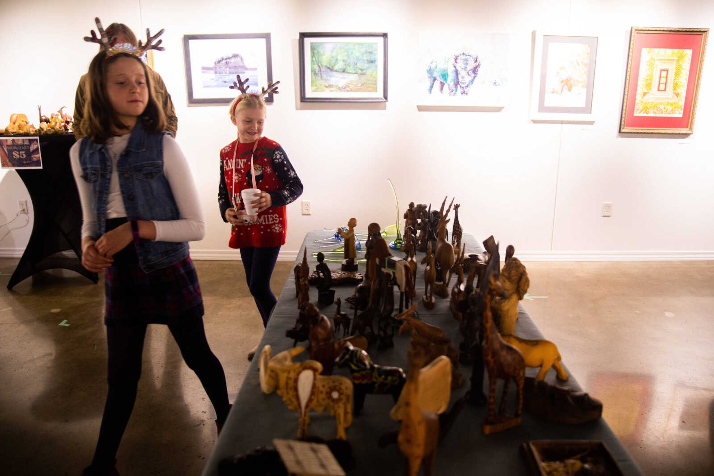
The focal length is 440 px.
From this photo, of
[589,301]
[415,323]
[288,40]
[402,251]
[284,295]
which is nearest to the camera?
[415,323]

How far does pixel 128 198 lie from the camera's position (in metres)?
1.23

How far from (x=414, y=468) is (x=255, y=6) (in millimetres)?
3869

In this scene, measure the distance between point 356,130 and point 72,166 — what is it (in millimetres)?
2917

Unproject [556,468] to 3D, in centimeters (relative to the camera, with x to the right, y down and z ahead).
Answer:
(37, 42, 81)

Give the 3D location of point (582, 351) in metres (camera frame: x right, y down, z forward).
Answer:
(1.24, 0.62, 2.44)

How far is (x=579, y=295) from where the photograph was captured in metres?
3.29

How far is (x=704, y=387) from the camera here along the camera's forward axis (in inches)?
82.8

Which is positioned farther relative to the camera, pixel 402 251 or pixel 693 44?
pixel 693 44

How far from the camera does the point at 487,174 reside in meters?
3.99

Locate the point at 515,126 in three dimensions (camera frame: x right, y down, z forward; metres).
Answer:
(1.39, -0.98, 3.89)

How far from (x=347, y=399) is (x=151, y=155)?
2.81 feet

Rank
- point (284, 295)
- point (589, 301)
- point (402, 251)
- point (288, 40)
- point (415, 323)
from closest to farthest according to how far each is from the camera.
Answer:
point (415, 323) < point (284, 295) < point (402, 251) < point (589, 301) < point (288, 40)

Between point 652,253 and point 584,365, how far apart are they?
8.26 feet

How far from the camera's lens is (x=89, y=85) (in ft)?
3.90

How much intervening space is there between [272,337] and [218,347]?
132 centimetres

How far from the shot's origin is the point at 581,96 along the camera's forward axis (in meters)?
3.81

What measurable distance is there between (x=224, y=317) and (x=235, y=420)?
205 centimetres

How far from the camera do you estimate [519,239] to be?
163 inches

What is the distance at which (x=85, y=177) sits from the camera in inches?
48.5

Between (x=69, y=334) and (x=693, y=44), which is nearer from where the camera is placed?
(x=69, y=334)

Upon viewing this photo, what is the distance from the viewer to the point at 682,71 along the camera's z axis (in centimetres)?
378
